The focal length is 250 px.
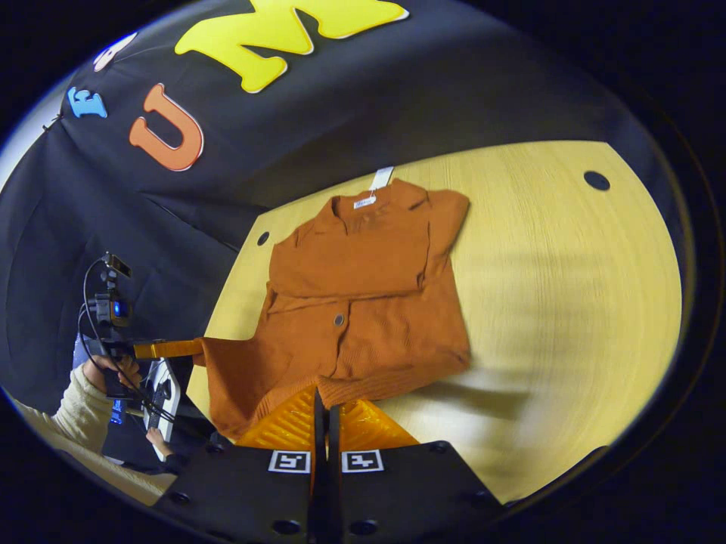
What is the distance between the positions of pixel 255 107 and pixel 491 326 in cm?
57.1

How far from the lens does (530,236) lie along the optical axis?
284 millimetres

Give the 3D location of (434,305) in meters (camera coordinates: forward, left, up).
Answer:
(0.312, -0.096, -0.050)

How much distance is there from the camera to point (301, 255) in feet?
1.718

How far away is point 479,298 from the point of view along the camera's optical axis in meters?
0.288

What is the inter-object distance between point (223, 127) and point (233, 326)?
569mm

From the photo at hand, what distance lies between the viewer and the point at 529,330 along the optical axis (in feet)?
0.749

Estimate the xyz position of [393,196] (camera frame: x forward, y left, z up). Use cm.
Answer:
(45.3, -6.3, 16.6)

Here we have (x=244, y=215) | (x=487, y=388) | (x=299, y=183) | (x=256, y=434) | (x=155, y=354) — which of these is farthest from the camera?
(x=244, y=215)

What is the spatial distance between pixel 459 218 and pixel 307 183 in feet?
1.479

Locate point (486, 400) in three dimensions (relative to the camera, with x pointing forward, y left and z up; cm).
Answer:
(21.2, -14.6, -15.9)

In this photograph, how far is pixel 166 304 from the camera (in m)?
0.905

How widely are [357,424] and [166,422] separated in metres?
1.009

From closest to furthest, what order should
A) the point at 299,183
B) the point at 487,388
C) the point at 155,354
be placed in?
the point at 487,388
the point at 155,354
the point at 299,183

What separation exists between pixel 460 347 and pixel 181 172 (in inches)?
33.45

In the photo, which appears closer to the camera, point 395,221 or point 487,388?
point 487,388

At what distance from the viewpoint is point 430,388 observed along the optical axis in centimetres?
25.5

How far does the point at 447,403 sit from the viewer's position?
23.4cm

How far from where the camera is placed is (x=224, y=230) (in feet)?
3.014

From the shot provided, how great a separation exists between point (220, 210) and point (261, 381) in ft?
2.491

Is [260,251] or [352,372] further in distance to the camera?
[260,251]

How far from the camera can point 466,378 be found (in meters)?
0.241
